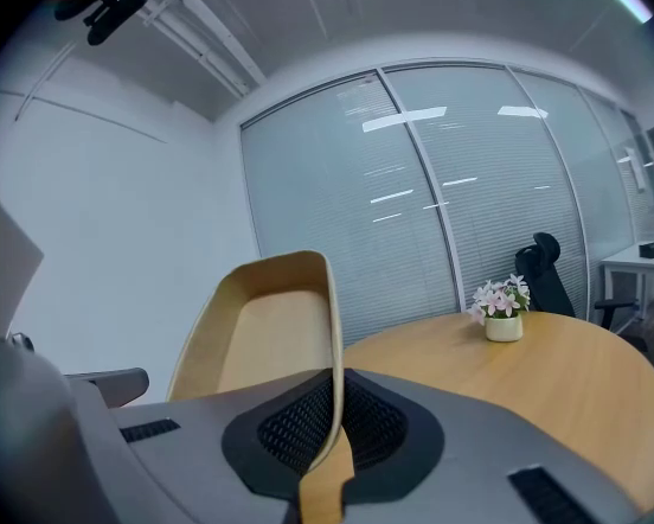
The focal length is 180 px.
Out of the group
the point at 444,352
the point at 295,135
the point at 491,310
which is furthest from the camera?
the point at 295,135

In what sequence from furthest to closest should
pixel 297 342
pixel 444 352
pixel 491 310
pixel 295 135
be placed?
1. pixel 295 135
2. pixel 444 352
3. pixel 491 310
4. pixel 297 342

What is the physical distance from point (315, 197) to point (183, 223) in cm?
74.2

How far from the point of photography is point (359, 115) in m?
0.899

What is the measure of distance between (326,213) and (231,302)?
0.861m

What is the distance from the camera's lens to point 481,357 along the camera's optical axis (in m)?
0.346

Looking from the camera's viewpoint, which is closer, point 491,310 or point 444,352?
point 491,310

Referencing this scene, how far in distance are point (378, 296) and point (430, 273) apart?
0.978 ft

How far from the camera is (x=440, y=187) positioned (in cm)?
78.9

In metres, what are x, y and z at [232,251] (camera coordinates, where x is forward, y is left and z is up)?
(1.084, 0.596, 0.070)

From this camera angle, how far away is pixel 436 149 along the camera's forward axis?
0.784 metres

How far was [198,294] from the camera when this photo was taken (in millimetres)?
832

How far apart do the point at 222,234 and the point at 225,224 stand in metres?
0.065

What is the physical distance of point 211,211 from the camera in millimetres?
1049

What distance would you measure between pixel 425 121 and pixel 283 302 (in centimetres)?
120.0

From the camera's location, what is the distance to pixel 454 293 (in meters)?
0.783

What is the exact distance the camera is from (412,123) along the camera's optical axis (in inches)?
31.94

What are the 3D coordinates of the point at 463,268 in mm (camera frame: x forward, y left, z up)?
(761, -692, -22)

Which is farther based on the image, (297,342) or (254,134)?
(254,134)

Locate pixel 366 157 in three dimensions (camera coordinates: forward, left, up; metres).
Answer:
(0.897, -0.205, 0.576)

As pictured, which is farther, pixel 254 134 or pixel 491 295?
pixel 254 134

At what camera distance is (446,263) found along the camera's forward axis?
2.615 ft

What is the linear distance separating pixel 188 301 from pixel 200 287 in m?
0.105
